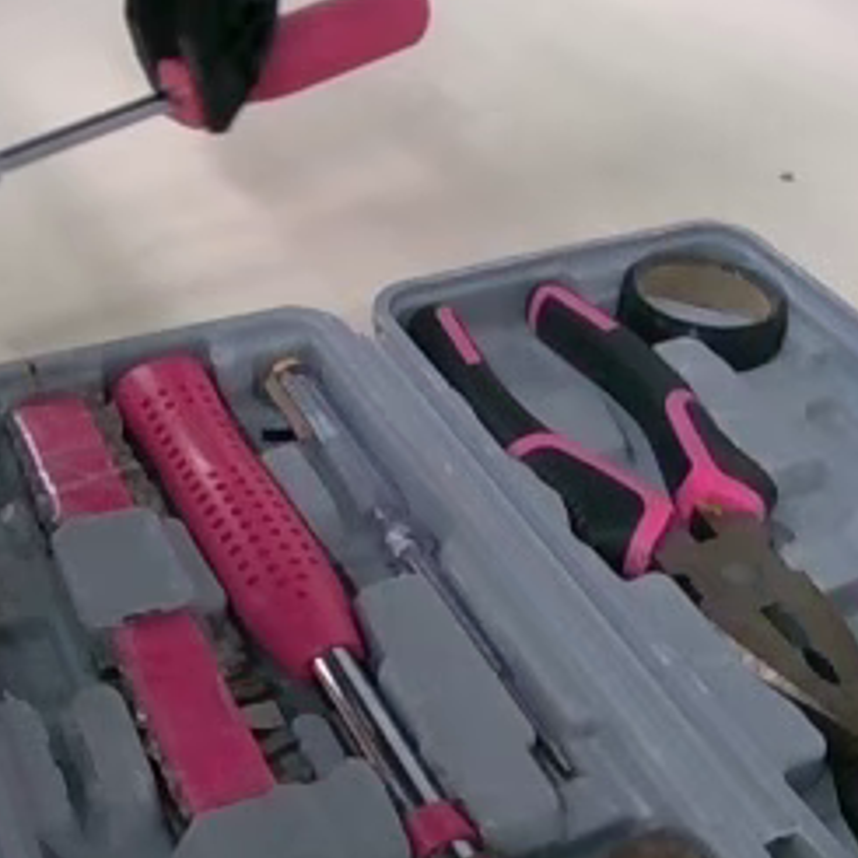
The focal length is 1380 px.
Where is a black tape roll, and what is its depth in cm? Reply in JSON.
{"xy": [674, 295], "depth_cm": 35.8}
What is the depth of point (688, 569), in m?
0.28
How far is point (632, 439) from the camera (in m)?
0.32
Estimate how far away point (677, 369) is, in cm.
33.3
